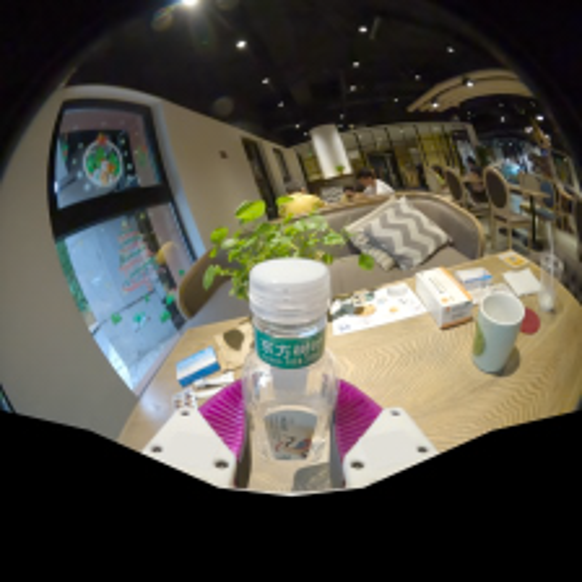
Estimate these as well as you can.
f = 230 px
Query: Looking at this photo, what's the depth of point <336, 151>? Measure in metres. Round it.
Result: The estimated depth of point <336, 151> from the camera is 4.3 m.
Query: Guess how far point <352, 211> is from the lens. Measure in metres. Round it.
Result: The distance from the camera to point <352, 211> is 1.4 m.
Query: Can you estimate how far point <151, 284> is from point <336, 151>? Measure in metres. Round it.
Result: A straight line from point <336, 151> to point <151, 284> would be 4.7 m long.
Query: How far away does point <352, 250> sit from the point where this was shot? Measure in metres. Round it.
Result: Point <352, 250> sits 1.4 m from the camera.
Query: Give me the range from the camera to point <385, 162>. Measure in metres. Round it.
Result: The camera's distance to point <385, 162> comes out to 5.1 m.
